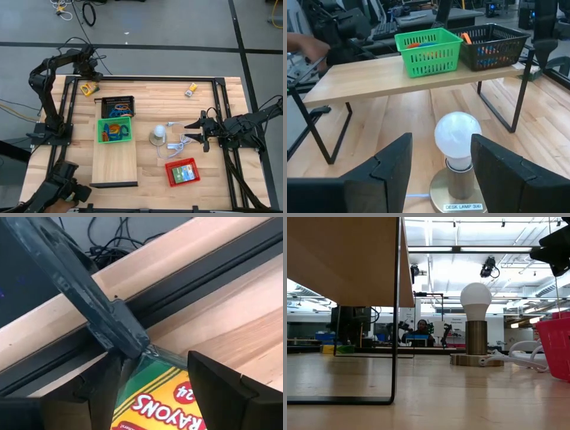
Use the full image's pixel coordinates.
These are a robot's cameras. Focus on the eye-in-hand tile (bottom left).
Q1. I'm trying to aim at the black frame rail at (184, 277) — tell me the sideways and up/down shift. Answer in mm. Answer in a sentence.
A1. Move the gripper 17 mm right and 44 mm up.

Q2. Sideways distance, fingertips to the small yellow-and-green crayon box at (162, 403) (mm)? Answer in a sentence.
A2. It comes to 7 mm right.

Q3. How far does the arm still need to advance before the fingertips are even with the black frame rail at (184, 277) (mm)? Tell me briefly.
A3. Still 17 mm.

